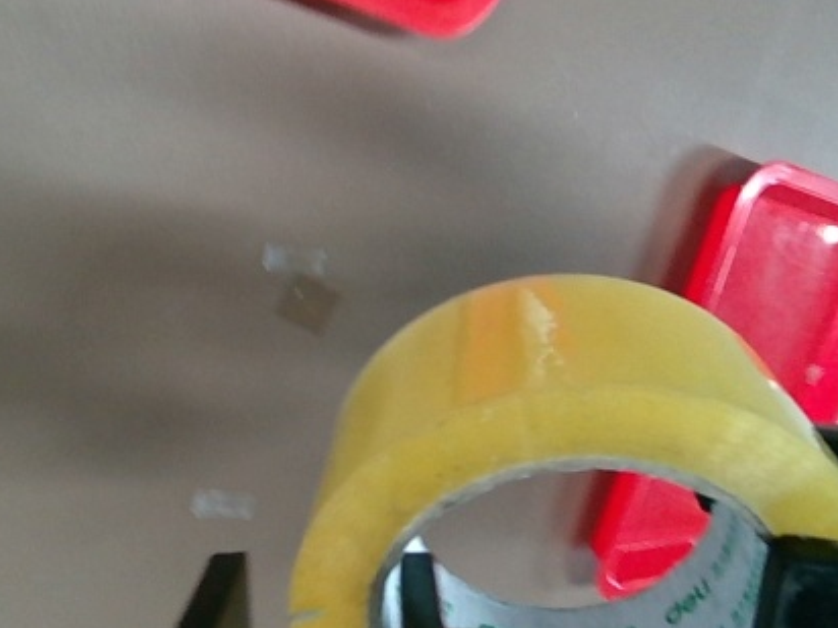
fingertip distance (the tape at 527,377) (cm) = 7.0
